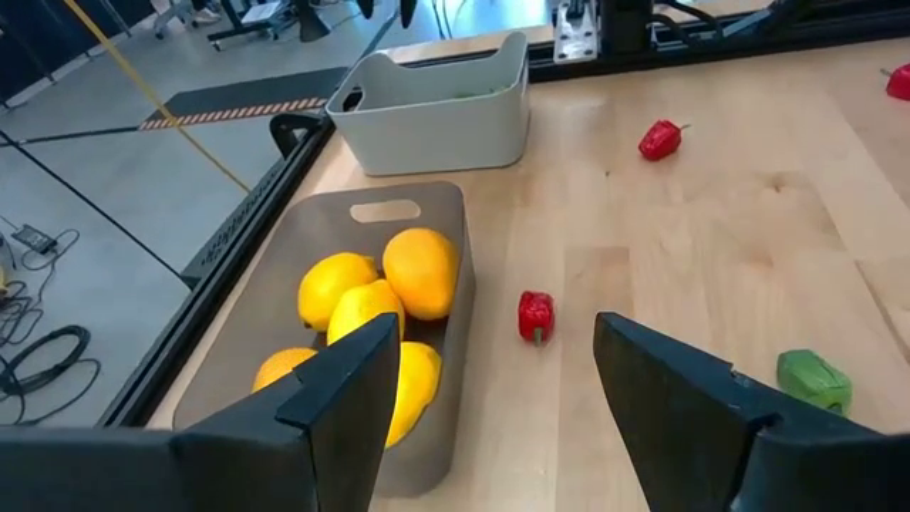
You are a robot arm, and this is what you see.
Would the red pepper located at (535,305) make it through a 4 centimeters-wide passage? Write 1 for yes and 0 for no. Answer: 1
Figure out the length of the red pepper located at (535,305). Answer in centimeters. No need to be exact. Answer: 4 centimeters
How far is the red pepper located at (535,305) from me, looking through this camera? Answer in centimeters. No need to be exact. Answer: 31 centimeters
